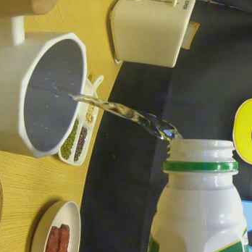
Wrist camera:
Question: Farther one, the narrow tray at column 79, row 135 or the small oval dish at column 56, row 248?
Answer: The narrow tray lies farther out.

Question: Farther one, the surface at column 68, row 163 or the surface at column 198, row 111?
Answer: The surface at column 198, row 111 lies farther out.

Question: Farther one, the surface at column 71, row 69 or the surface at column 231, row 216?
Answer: The surface at column 71, row 69 lies farther out.

